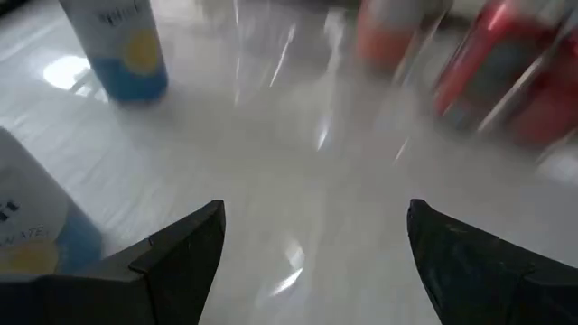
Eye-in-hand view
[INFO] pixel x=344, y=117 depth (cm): 33
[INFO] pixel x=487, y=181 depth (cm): 29
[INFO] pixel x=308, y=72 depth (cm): 37
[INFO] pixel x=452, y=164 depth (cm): 30
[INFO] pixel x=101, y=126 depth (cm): 29
